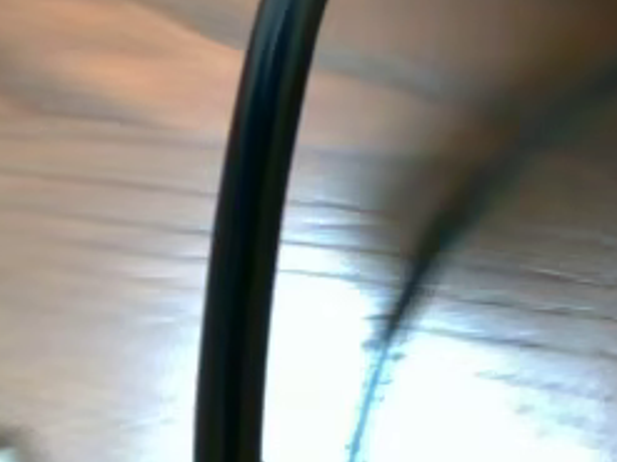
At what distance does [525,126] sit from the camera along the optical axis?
117mm

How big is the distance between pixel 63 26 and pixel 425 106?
61mm

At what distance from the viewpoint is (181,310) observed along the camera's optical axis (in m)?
0.138

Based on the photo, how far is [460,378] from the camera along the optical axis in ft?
0.418

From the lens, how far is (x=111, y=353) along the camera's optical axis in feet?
0.473

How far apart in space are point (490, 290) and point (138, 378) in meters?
0.063

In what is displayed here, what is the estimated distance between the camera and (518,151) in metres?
0.118

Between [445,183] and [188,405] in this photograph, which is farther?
[188,405]

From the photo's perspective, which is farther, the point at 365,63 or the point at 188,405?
the point at 188,405

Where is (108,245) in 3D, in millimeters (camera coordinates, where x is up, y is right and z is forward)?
(-3, -35, 139)

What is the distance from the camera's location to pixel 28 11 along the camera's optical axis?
13.3cm

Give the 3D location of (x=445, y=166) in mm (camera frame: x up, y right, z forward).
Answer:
(9, 19, 121)

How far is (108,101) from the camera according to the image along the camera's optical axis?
0.436ft

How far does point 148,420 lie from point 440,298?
0.058 metres

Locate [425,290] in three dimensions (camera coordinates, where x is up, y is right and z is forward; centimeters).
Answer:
(-0.9, 1.7, 12.6)

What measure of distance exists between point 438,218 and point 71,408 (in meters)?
0.078

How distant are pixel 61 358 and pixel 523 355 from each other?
0.267 feet

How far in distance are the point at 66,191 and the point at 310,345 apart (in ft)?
0.166

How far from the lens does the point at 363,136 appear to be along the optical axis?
4.85 inches

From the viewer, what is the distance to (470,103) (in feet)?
0.387
